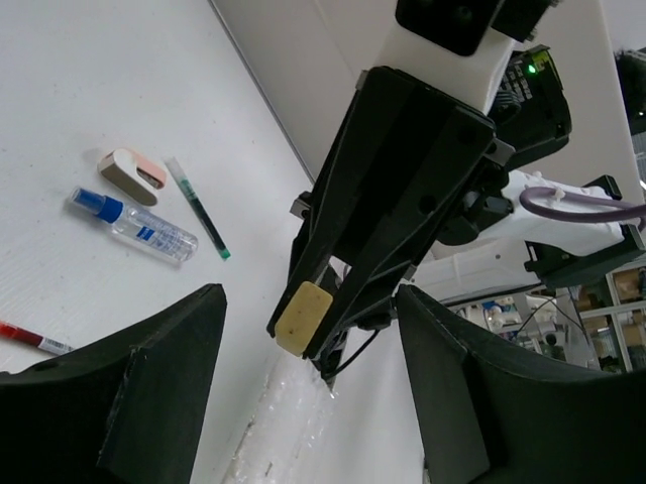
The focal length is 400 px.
Operator: Depth to the tan eraser at (x=302, y=318), please.
Robot: 6.1 inches
Operator: camera to the spot at pixel (x=196, y=99) distance pls
Robot: 22.1 inches
Operator: Which one is farther, camera-wise: the spot at pixel (x=342, y=406) or the spot at pixel (x=206, y=338)?
Robot: the spot at pixel (x=342, y=406)
Operator: How far back from the lens is the spot at pixel (x=352, y=22)?
Robot: 28.0 inches
